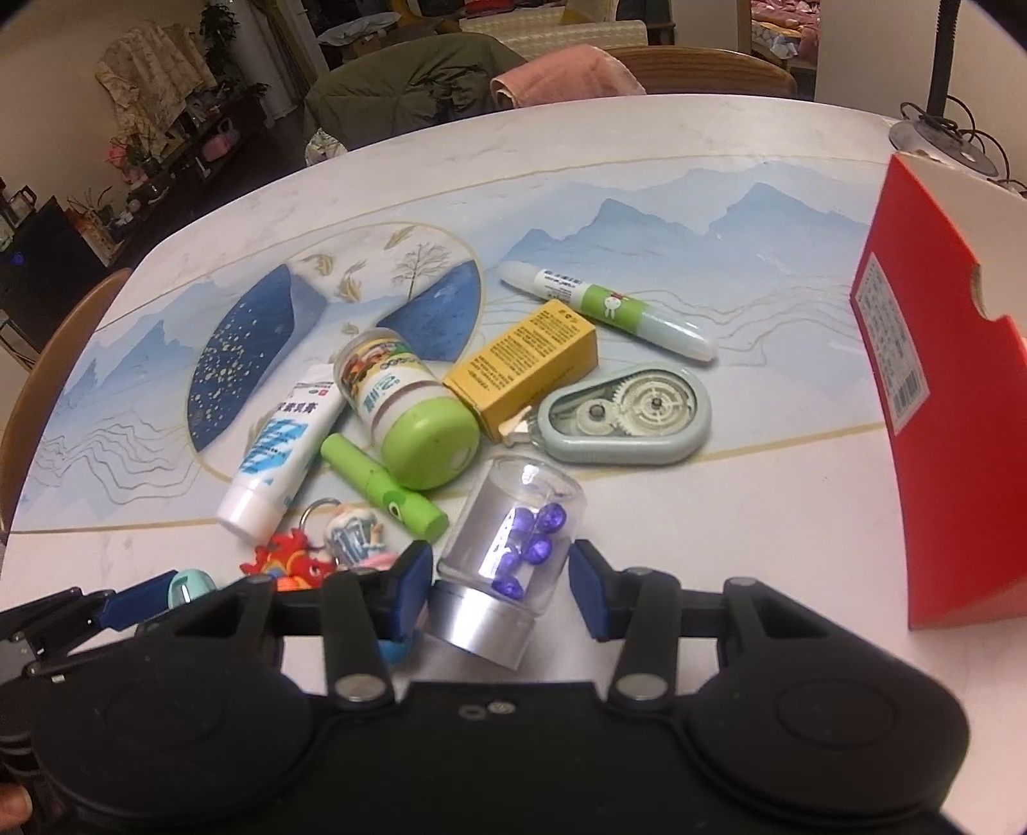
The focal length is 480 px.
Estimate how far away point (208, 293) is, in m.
0.40
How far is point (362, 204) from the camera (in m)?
0.41
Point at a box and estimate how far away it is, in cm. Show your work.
Position in the image: (547, 352)
Endpoints: (503, 333), (548, 392)
Size in the image = √((548 - 503)² + (392 - 333)²) = 74 px
Real size ≈ 3.6 cm
Depth = focal length · real size / size in the image = 480 · 3.6 / 74 = 23.4 cm
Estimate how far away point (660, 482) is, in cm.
20.9
